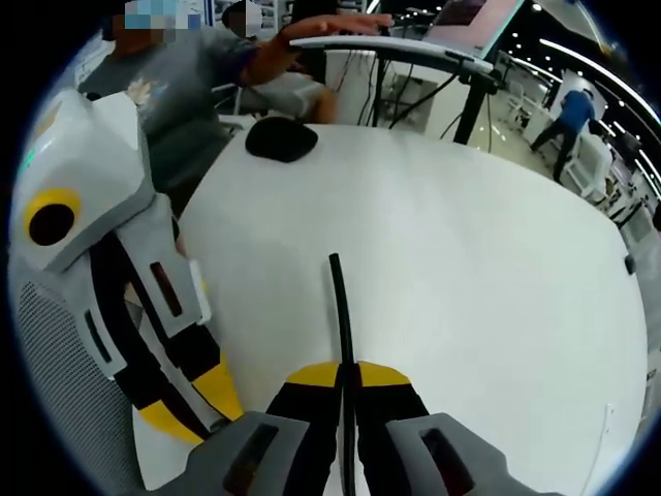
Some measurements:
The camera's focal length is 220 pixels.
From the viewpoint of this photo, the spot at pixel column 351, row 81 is 1117 millimeters away.
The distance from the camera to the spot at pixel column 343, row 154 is 253 millimeters.
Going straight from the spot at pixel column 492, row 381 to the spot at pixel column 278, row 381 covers 165 millimeters.
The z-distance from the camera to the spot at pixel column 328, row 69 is 1128 millimeters.
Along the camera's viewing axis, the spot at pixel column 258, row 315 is 150 millimeters out.
